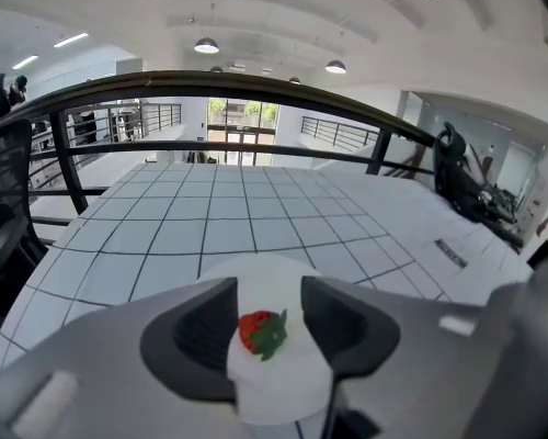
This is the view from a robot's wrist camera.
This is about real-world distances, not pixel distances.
The distance separating the spot at (141, 63) and the spot at (284, 58) is roughly 4.57 m.
The distance between the lens and the spot at (365, 269) is 0.21 m.
Seen from the camera, the spot at (344, 137) lies further off than the spot at (160, 251) by about 4.35 m.
The z-distance from the camera to the spot at (284, 58) is 4.17 m.
The distance from the camera to the spot at (184, 58) is 3.55 m.
In the comparison between the spot at (327, 96) and the spot at (141, 63), the closer to the camera is the spot at (327, 96).
